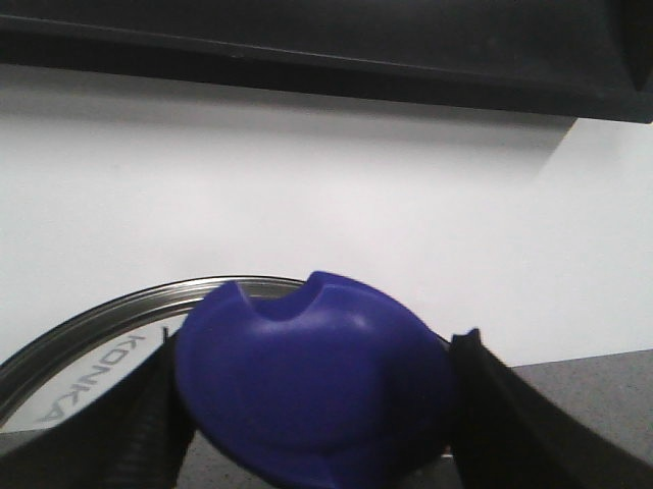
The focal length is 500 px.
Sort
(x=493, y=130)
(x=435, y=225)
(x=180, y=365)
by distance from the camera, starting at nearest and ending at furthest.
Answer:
1. (x=180, y=365)
2. (x=493, y=130)
3. (x=435, y=225)

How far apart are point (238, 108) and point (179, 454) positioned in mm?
262

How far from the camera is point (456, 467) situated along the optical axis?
111 millimetres

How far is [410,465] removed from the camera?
0.099 metres

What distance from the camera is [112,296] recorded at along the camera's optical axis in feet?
1.220

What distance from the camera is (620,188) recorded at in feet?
1.580

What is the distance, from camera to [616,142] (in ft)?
1.481

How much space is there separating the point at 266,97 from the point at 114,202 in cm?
12.4

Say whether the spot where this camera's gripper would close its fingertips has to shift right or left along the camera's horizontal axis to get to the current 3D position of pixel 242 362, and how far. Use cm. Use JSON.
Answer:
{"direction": "left", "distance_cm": 1.8}

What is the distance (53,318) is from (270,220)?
0.170 metres

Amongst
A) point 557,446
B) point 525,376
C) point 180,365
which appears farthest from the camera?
point 525,376

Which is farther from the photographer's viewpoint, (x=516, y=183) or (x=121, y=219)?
(x=516, y=183)

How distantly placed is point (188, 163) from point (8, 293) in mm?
152

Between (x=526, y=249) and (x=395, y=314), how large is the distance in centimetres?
40.1

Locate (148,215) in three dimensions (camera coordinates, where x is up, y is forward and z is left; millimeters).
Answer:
(6, 350, 124)

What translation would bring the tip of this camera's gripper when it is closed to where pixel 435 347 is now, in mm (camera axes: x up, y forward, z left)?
(4, 0, -25)

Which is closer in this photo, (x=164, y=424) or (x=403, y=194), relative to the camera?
(x=164, y=424)

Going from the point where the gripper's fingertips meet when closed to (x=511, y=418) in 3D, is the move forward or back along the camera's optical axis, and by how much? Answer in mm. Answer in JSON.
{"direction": "back", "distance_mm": 26}

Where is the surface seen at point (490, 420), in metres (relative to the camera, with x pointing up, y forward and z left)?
(-0.038, 0.097, -0.031)

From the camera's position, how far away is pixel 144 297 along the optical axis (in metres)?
0.176

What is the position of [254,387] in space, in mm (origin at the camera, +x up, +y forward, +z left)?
(-34, 105, 15)

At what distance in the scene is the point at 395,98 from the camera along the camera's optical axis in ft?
0.986

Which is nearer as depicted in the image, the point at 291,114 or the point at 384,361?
the point at 384,361

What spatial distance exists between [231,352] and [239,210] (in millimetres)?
268

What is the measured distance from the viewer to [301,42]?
0.878ft

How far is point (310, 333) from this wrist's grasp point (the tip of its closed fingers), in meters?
0.008

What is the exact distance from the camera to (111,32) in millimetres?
232
